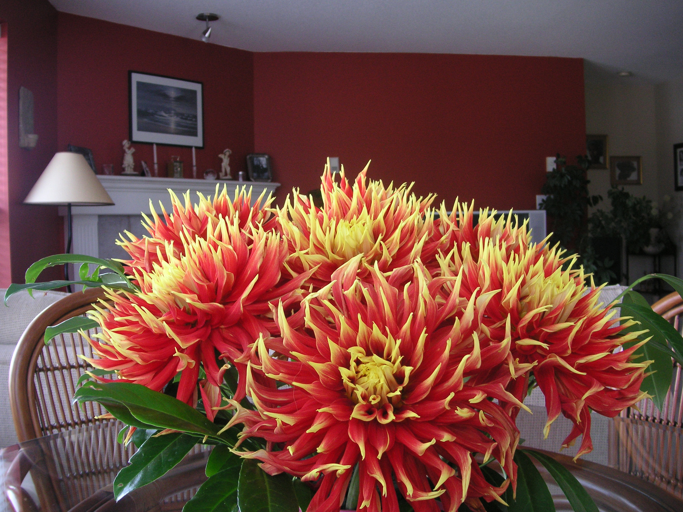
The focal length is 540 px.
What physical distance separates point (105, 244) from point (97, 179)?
1.22 metres

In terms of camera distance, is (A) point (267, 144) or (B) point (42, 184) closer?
(B) point (42, 184)

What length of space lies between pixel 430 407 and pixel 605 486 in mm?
409

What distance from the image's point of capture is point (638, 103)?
24.9 ft

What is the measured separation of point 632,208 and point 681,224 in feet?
3.93

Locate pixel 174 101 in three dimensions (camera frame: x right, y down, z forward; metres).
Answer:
(-1.54, -1.43, 5.02)

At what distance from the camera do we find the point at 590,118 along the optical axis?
24.9 feet

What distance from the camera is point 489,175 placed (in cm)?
593

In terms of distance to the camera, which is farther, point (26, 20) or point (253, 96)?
point (253, 96)

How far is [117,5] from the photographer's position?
4.27m

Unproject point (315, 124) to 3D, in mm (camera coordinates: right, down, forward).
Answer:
(-272, -1359, 5598)

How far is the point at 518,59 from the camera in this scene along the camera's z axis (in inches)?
232

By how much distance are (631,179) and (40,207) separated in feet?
24.1

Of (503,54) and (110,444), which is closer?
(110,444)

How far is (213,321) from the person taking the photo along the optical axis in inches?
9.8

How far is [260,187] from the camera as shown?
5.26 meters

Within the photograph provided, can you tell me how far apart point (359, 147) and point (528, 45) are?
6.57 feet

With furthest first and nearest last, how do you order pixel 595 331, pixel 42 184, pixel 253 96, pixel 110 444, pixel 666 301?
1. pixel 253 96
2. pixel 42 184
3. pixel 666 301
4. pixel 110 444
5. pixel 595 331

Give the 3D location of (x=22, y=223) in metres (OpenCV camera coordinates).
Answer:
(-2.27, -0.23, 3.86)

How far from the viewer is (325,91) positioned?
5.60m

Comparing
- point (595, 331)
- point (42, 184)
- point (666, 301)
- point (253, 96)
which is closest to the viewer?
point (595, 331)

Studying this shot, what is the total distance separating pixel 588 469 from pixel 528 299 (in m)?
0.38

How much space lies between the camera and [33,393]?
0.87 m
